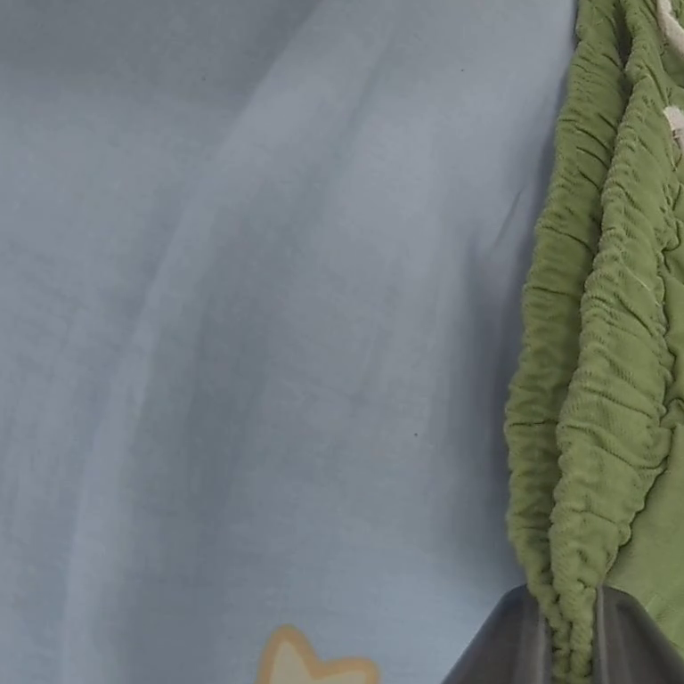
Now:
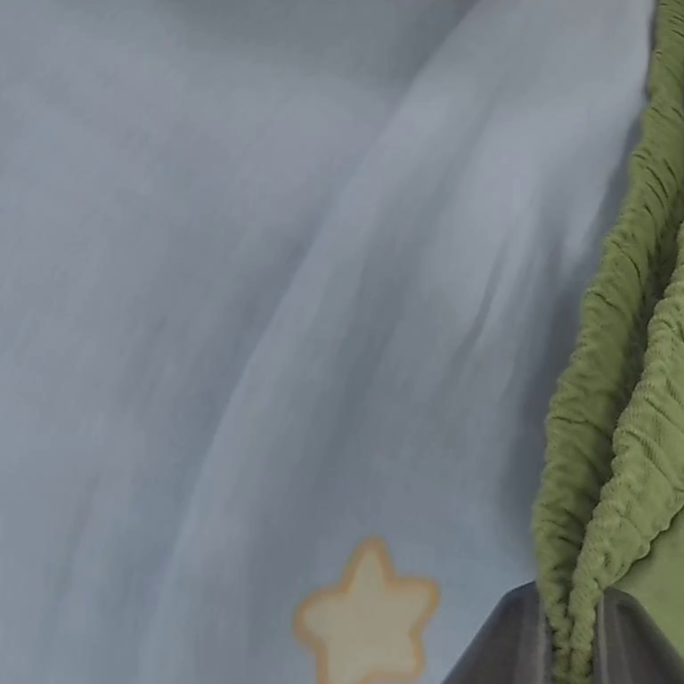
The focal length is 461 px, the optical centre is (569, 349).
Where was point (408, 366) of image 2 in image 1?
[292, 426]
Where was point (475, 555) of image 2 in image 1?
[414, 625]
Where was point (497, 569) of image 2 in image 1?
[445, 632]
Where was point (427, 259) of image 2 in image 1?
[300, 293]
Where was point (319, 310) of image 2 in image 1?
[171, 377]
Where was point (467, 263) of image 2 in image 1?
[353, 289]
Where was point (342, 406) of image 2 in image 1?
[218, 486]
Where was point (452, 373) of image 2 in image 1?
[351, 425]
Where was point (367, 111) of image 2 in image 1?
[208, 126]
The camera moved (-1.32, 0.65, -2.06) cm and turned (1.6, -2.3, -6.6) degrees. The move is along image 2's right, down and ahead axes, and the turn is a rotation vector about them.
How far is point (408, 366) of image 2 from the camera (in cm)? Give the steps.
Match in image 1: (292, 426)
Lens distortion: too large to triangulate
Depth ≈ 9.7 cm
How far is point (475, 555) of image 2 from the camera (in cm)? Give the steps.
Match in image 1: (414, 625)
Lens distortion: too large to triangulate
Depth ≈ 10.7 cm
